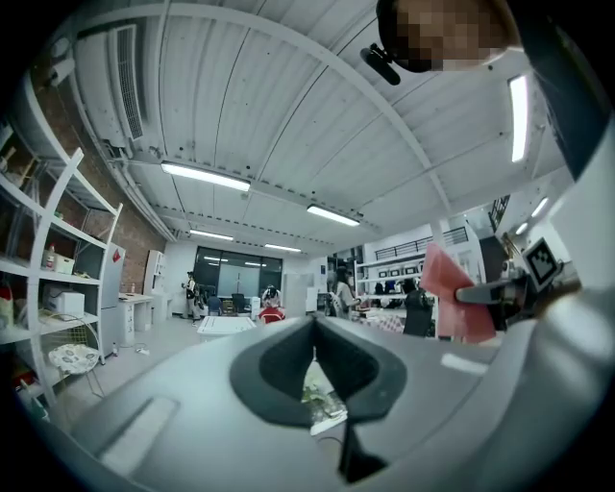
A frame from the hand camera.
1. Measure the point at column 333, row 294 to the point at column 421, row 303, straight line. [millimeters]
~1192 millimeters
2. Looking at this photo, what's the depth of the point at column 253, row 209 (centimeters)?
~297.5 centimeters
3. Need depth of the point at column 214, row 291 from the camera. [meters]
~4.240 meters
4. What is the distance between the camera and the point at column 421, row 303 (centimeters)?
~102.3 centimeters
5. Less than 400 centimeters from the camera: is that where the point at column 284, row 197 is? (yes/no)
yes
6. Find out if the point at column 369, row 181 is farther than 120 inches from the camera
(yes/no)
no
